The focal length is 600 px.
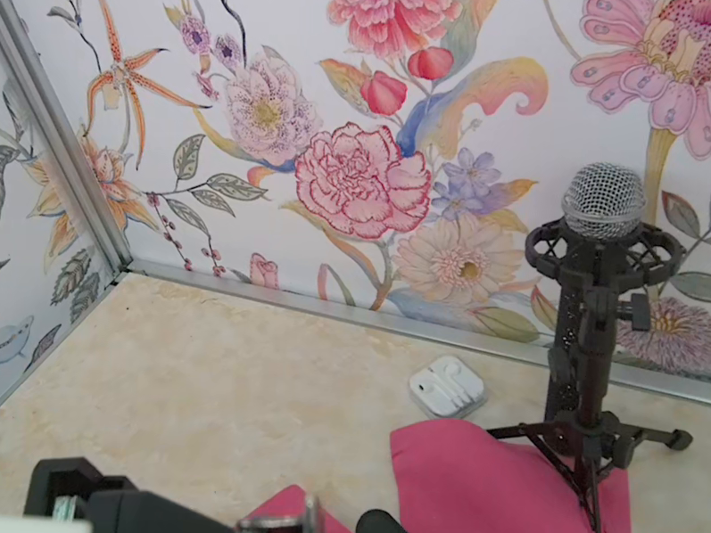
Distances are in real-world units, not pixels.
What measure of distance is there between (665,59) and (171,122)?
493mm

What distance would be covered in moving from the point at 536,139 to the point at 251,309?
38.7cm

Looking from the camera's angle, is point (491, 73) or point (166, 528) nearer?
point (166, 528)

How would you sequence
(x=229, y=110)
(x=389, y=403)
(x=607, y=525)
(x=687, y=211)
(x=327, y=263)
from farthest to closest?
(x=327, y=263) → (x=229, y=110) → (x=389, y=403) → (x=687, y=211) → (x=607, y=525)

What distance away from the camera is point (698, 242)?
514 millimetres

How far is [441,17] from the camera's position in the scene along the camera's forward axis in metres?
0.49

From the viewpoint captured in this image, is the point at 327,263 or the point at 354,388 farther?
the point at 327,263

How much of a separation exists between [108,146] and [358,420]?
480 mm

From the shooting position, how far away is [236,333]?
71.3 centimetres

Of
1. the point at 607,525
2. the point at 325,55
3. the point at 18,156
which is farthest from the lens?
the point at 18,156

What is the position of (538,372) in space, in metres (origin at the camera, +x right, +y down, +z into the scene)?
(0.170, 0.096, 0.601)

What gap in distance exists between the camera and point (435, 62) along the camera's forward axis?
1.689ft

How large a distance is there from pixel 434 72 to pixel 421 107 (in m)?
0.03

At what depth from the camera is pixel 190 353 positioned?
0.70 meters

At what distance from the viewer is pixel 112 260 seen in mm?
898

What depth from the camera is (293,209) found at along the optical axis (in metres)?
0.69

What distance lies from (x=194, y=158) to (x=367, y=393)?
13.11 inches

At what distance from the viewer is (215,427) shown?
61.1cm

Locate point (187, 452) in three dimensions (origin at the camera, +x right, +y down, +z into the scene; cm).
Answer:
(-17.6, 17.9, 59.3)

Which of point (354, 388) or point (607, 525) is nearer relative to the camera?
point (607, 525)

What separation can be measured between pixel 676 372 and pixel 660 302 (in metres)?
0.08

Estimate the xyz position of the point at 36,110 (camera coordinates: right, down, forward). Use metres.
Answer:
(-0.428, -0.194, 0.756)

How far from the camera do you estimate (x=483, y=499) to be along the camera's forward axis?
18.18 inches
